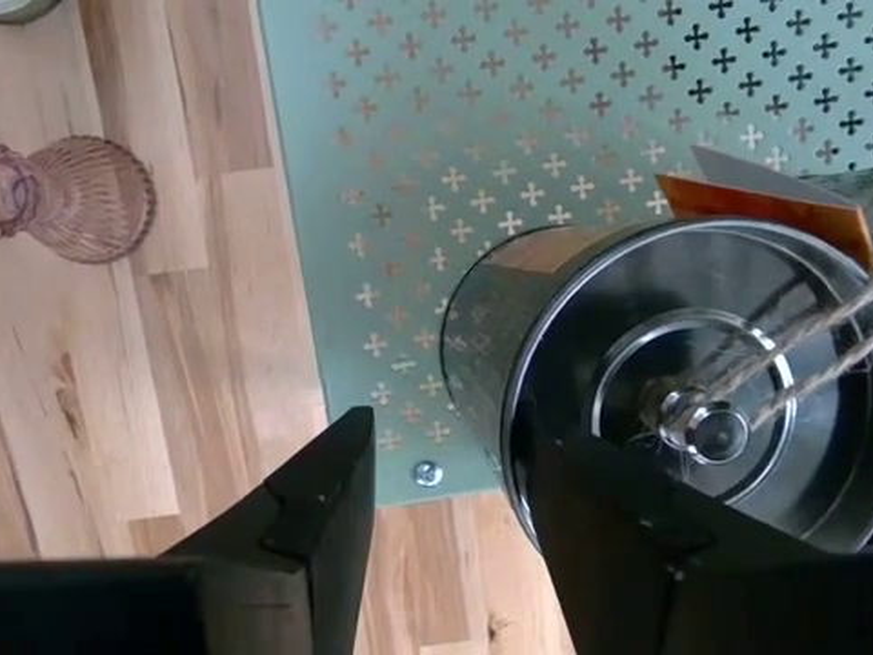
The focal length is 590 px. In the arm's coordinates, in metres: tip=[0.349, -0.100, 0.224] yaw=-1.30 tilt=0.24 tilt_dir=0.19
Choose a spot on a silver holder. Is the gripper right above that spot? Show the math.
Silver holder: pixel (701, 401)
Going straight down, the gripper lands at: (423, 358)
Error right in the picture ~ 0.044 m
Error up in the picture ~ 0.008 m, ignoring height (the point only appears below the landing spot because of the viewpoint)
Picture right, in the arm's axes = (cos(yaw), sin(yaw)) = (cos(-1.30), sin(-1.30)) = (0.267, -0.964)
Picture up, in the arm's axes = (-sin(yaw), cos(yaw)) = (0.964, 0.267)
Move = error right * picture right + error up * picture up = 0.044 * (0.267, -0.964) + 0.008 * (0.964, 0.267) = (0.019, -0.040) m
Goal = tip + move = (0.349, -0.100) + (0.019, -0.040) = (0.368, -0.140) m
Length of the move = sqrt(0.019**2 + (-0.040)**2) = 0.044 m
Lined up (within 0.02 m)? 0.044 >= 0.02, so no
